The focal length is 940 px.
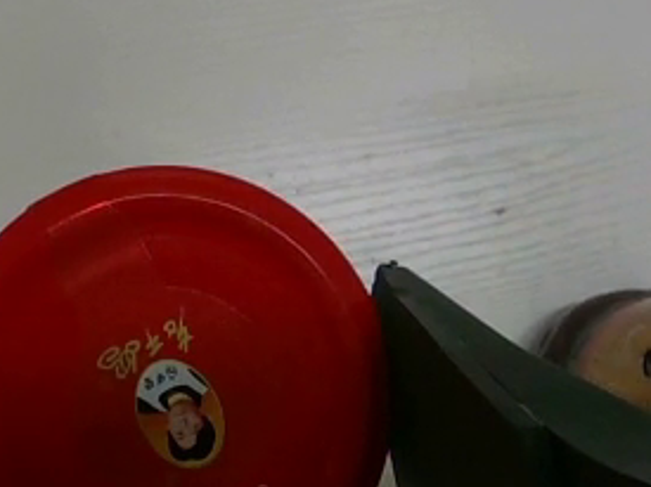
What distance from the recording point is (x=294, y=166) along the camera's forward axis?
32.6cm

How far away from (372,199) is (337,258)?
0.191m

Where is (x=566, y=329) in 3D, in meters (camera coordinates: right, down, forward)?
(0.076, 0.027, 0.312)

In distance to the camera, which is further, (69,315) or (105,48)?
(105,48)

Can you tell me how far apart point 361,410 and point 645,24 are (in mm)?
260

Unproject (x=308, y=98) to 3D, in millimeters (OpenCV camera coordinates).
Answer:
(-6, -52, 329)

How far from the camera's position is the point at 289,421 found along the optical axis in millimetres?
132

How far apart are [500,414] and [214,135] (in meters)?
0.242

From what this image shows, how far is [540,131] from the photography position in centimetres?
33.8

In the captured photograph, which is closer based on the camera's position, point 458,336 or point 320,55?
point 458,336

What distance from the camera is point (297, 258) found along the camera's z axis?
134 mm

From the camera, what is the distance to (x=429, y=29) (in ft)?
1.108

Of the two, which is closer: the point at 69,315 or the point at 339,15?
the point at 69,315

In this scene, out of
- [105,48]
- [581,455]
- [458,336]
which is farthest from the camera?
[105,48]

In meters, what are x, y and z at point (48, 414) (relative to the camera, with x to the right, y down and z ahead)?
(-0.038, 0.024, 0.127)

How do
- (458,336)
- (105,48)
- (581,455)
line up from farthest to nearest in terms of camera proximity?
1. (105,48)
2. (458,336)
3. (581,455)

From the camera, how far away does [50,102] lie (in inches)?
12.52

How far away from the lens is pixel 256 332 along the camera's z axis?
132mm

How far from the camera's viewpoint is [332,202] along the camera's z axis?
326mm

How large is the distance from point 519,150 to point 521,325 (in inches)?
2.38

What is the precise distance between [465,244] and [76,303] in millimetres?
217

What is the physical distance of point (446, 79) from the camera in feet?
1.103

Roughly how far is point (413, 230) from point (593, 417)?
0.237 m
